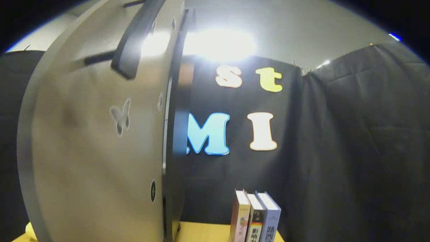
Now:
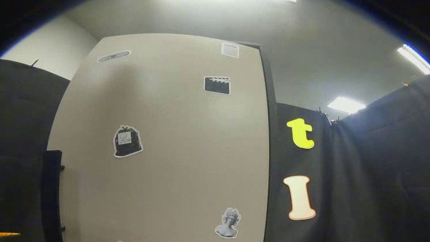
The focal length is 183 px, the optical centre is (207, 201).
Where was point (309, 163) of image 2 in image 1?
[275, 104]
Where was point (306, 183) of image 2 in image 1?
[269, 119]
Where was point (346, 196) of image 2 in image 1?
[310, 134]
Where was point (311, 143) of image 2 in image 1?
[279, 87]
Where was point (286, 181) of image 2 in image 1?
[249, 116]
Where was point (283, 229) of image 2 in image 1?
[243, 157]
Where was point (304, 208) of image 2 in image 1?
[266, 140]
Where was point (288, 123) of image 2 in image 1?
[257, 70]
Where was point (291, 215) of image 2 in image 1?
[252, 146]
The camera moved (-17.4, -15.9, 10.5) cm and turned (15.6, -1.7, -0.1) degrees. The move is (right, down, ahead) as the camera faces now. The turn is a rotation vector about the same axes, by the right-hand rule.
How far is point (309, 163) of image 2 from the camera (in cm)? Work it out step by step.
In image 1: (275, 104)
Lens distortion: too large to triangulate
Estimated depth ≈ 101.0 cm
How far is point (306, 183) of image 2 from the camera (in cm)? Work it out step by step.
In image 1: (269, 119)
Lens distortion: too large to triangulate
Estimated depth ≈ 96.9 cm
